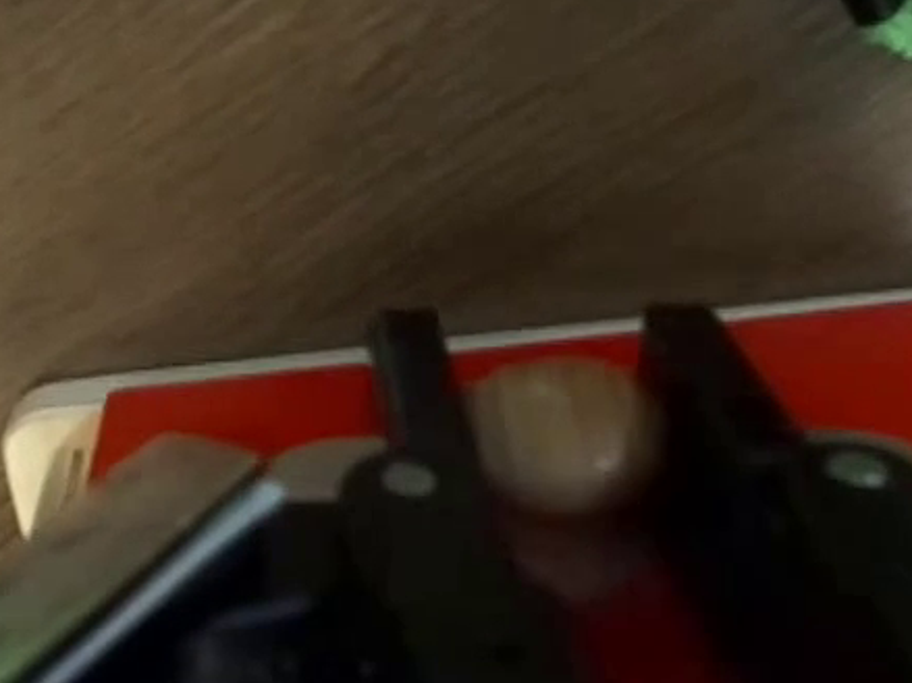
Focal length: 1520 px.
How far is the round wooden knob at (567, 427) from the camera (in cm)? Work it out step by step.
Actual size ≈ 1.8 cm
Opposite edges: (550, 358), (590, 515)
Size in pixels = √((590 − 550)² + (515 − 358)²) = 162 px
Depth = focal length × actual size / size in pixels = 1520 × 1.8 / 162 = 16.9 cm
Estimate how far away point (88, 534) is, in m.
0.12
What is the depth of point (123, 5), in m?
0.20
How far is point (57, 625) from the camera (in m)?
0.11
